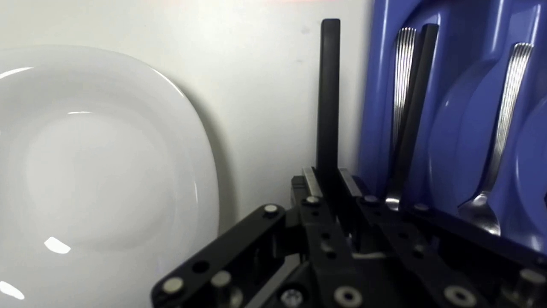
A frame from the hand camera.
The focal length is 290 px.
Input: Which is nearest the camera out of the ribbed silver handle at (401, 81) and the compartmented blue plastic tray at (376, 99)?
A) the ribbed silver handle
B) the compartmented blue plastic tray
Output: B
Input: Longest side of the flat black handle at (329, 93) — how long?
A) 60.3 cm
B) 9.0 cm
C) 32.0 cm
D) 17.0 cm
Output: B
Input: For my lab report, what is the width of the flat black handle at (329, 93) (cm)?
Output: 1.2 cm
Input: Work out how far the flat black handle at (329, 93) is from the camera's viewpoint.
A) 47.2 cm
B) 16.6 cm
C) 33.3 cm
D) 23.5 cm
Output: B
